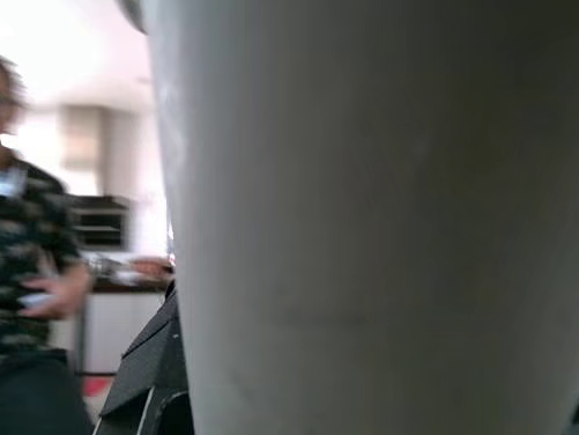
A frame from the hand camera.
Operator: How far is the surface at [563, 8] from the leg at [393, 214]?
Robot: 2.4cm
Operator: How far away from the viewer does the leg at [393, 214] sit?
Robot: 4.8cm
Operator: From the camera, how far is the surface at [156, 340]?
Robot: 7.5cm
Operator: How far back from the lens is the surface at [563, 8]?
Robot: 4.2cm
